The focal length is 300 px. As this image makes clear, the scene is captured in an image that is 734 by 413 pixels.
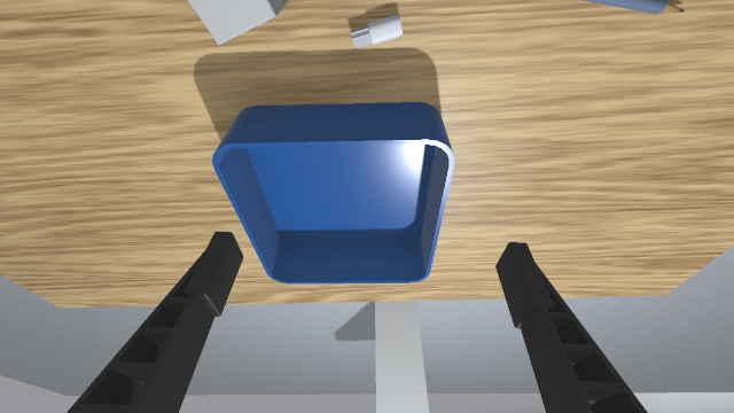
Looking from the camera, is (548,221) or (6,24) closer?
(6,24)

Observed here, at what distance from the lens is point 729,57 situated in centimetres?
25.8

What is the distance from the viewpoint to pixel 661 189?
36.8 centimetres

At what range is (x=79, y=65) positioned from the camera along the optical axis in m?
0.267

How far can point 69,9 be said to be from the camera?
0.775 ft

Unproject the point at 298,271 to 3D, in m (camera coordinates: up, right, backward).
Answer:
(-0.091, -0.096, -0.421)

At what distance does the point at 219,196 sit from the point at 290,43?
0.219 m

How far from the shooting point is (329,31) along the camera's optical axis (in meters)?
0.246

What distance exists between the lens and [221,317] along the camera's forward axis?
2.293 meters

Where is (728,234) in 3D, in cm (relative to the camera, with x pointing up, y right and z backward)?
(-4.0, 51.7, -42.8)

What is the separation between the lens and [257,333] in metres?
2.514

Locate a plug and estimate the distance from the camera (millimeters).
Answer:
(377, 31), 234 millimeters

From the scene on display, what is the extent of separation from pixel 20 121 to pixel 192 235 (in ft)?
0.693

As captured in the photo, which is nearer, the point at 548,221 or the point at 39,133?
the point at 39,133

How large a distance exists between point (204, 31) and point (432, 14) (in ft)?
0.610

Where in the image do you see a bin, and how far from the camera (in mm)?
[338,188], 367 mm

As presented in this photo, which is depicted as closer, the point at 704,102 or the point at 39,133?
the point at 704,102

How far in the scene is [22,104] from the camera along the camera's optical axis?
0.295 metres

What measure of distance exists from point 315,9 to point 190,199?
28.1 centimetres
